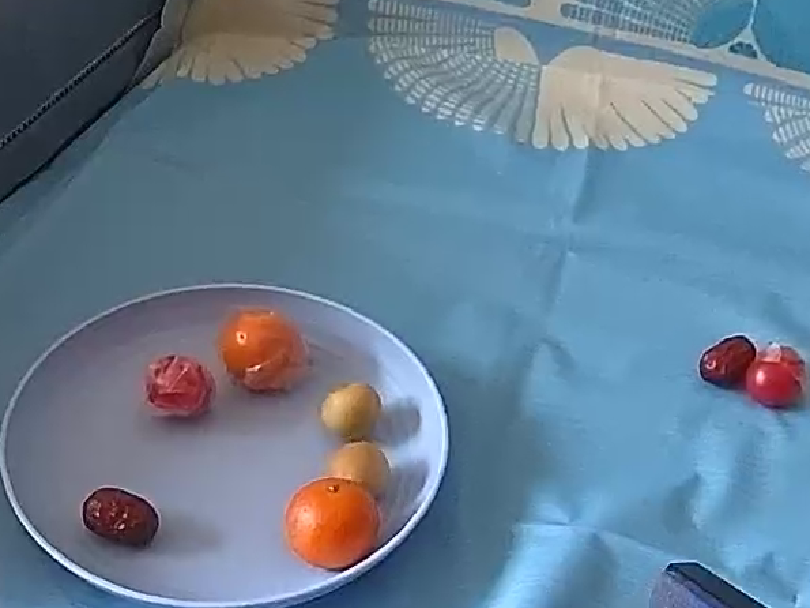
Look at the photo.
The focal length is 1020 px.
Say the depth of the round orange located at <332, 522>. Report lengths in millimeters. 408 millimeters
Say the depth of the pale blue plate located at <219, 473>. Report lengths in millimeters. 459 millimeters
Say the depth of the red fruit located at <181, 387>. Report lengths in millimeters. 471 millimeters
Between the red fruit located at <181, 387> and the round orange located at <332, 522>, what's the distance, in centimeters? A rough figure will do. 11 centimeters
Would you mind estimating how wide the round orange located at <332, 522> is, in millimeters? 39 millimeters
